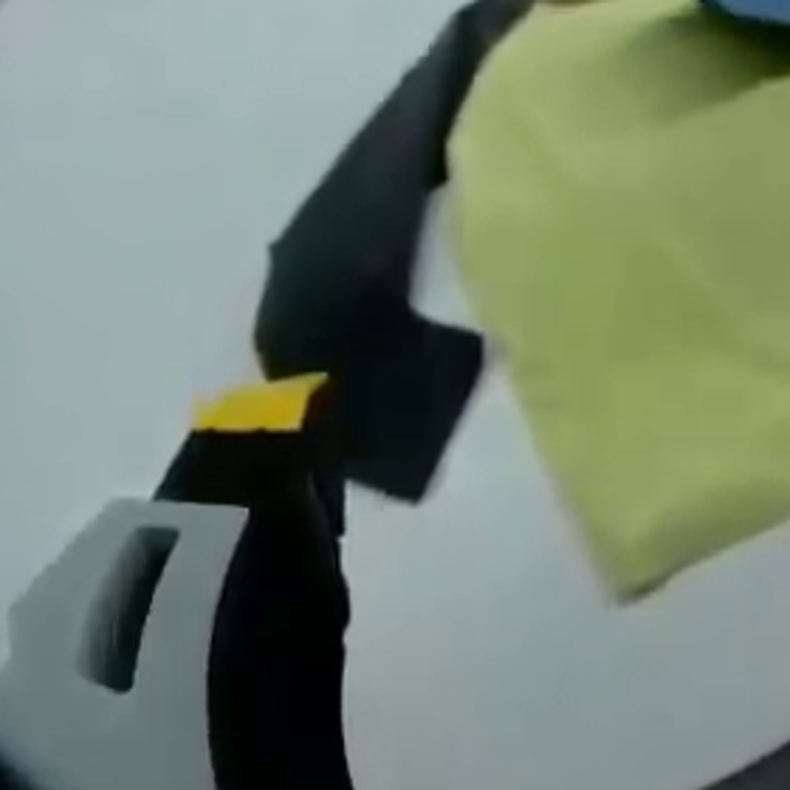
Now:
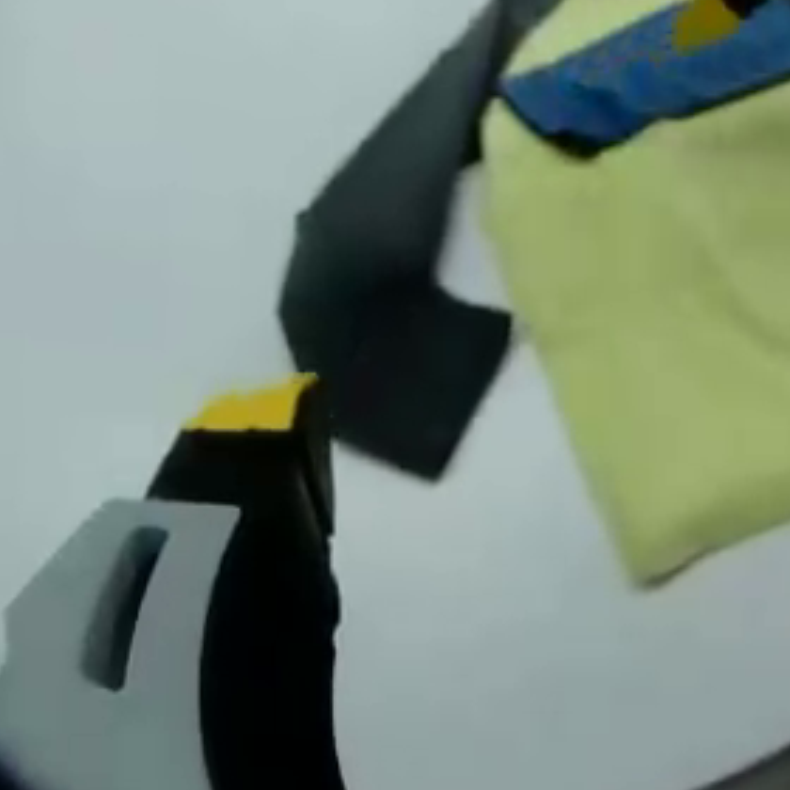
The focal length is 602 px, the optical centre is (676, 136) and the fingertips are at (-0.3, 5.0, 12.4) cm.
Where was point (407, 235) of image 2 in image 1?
[378, 260]
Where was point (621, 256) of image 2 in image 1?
[590, 271]
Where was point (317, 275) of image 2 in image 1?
[291, 304]
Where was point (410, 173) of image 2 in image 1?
[379, 197]
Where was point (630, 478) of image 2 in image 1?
[607, 493]
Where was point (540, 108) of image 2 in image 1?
[505, 125]
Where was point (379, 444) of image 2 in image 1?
[360, 469]
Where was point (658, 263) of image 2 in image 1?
[628, 276]
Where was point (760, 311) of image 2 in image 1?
[732, 320]
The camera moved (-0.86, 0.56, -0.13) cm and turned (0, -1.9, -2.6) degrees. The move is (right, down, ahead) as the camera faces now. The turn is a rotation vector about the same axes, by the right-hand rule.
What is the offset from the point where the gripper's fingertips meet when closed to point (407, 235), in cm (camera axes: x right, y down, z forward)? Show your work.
Same point in image 1: (378, 260)
Lens distortion: too large to triangulate
Depth ≈ 27.1 cm
Right of the camera ≈ -13.2 cm
Down from the camera ≈ 4.9 cm
Offset = (right, down, depth) - fingertips = (-13.2, 4.9, 27.1) - (-0.3, 5.0, 12.4) = (-12.9, -0.1, 14.7) cm
Between the fingers? no
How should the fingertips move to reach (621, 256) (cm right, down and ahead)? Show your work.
Same point in image 1: (590, 271)
Lens distortion: too large to triangulate
Depth ≈ 28.5 cm
Right of the camera ≈ -2.7 cm
Down from the camera ≈ 5.8 cm
Offset = (right, down, depth) - fingertips = (-2.7, 5.8, 28.5) - (-0.3, 5.0, 12.4) = (-2.4, 0.8, 16.1) cm
Between the fingers? no
